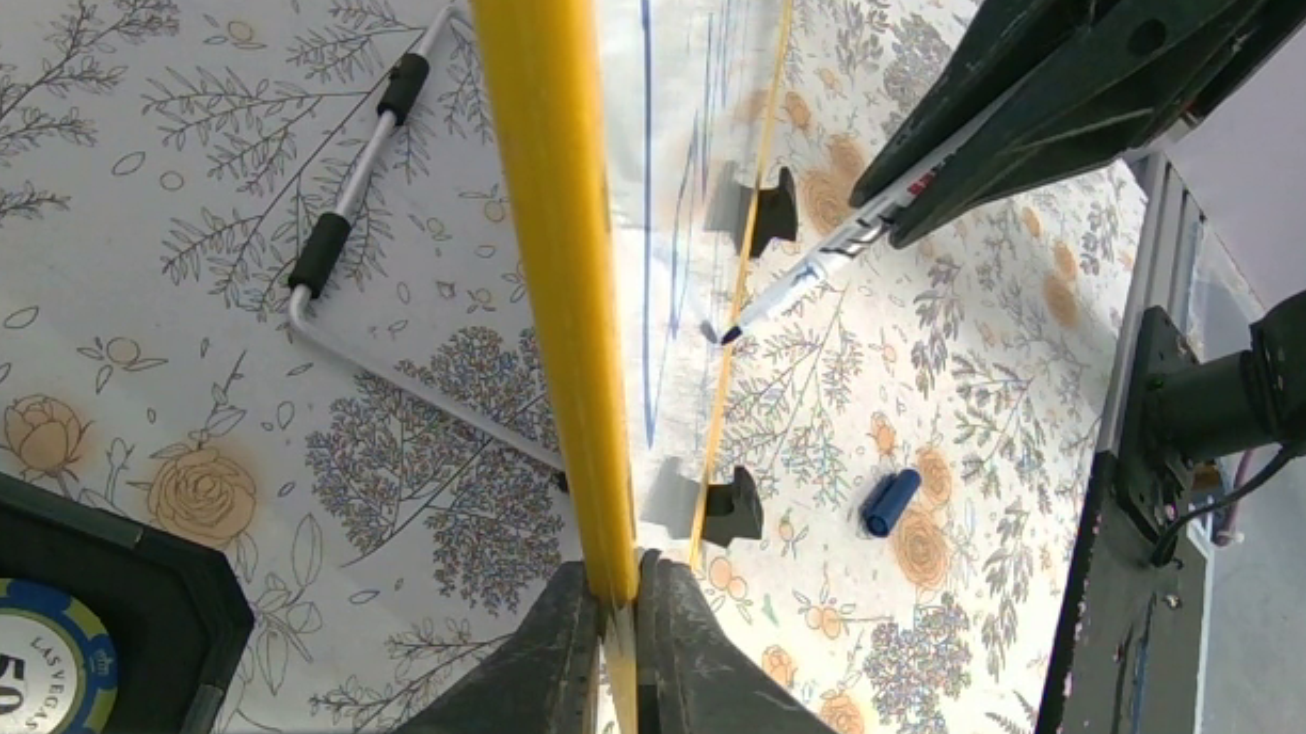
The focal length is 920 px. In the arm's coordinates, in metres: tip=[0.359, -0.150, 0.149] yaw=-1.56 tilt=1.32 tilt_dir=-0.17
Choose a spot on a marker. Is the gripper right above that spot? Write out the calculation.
Marker: pixel (854, 235)
Spot straight below the gripper: (347, 691)
Gap right in the picture ≈ 0.091 m
Gap up in the picture ≈ 0.121 m
Picture right, in the arm's axes = (cos(yaw), sin(yaw)) = (cos(-1.56), sin(-1.56)) = (0.011, -1.000)
Picture up, in the arm's axes = (-sin(yaw), cos(yaw)) = (1.000, 0.011)
Move = gap right × picture right + gap up × picture up = 0.091 × (0.011, -1.000) + 0.121 × (1.000, 0.011) = (0.122, -0.090) m
Goal = tip + move = (0.359, -0.150) + (0.122, -0.090) = (0.481, -0.240) m
Distance to move = √(0.122² + (-0.090)²) = 0.152 m
Lined up (within 0.02 m)? 0.152 ≥ 0.02, so no
